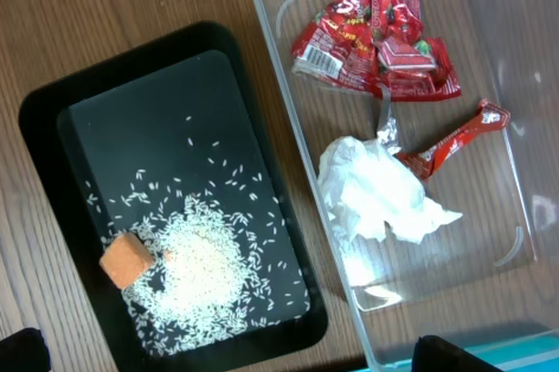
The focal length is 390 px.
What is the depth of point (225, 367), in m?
0.34
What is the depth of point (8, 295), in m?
0.37
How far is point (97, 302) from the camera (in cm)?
33.4
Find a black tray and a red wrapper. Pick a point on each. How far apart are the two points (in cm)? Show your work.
Black tray: pixel (78, 111), depth ≈ 33.8 cm
Red wrapper: pixel (360, 27), depth ≈ 29.3 cm
Offset in the image plane ≈ 24.0 cm
Depth offset = 33.8 - 29.3 = 4.5 cm
Straight-line distance = √(offset in the image plane² + depth offset²) = √(24.0² + 4.5²) = 24.4 cm
